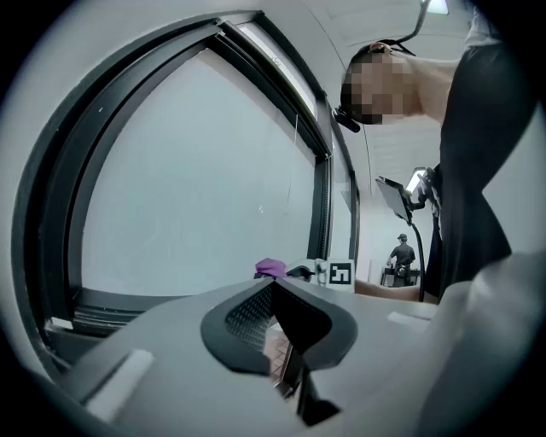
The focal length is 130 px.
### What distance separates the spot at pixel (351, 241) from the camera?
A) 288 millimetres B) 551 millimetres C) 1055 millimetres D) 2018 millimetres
D) 2018 millimetres

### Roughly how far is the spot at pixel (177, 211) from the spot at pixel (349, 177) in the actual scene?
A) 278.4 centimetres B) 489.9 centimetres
A) 278.4 centimetres

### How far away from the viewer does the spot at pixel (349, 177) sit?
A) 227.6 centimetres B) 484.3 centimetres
A) 227.6 centimetres

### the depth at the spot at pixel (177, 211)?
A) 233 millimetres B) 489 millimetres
A) 233 millimetres

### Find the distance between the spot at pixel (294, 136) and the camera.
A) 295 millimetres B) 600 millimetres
B) 600 millimetres

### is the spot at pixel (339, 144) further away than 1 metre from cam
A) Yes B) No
A) Yes

